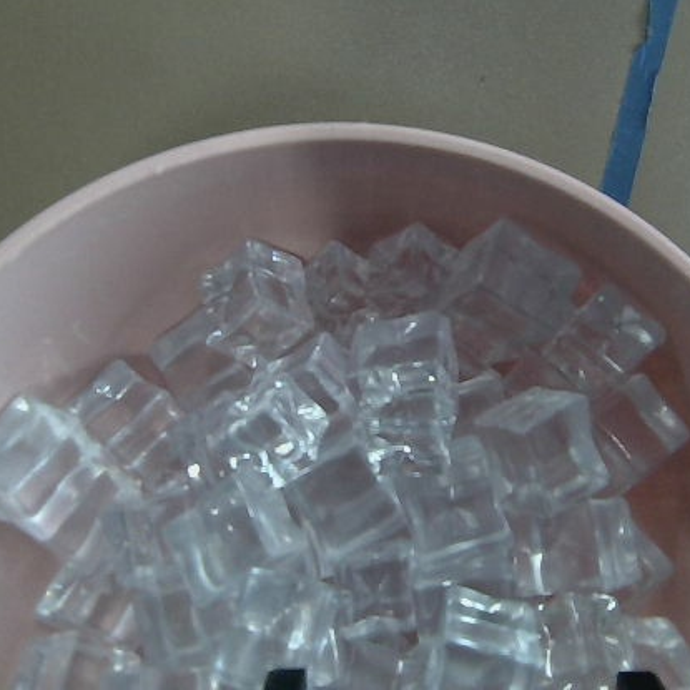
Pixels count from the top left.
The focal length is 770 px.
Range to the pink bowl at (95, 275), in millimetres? 170
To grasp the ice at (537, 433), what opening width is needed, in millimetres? 24
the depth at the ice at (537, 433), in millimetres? 186
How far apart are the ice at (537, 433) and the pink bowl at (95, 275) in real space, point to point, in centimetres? 11
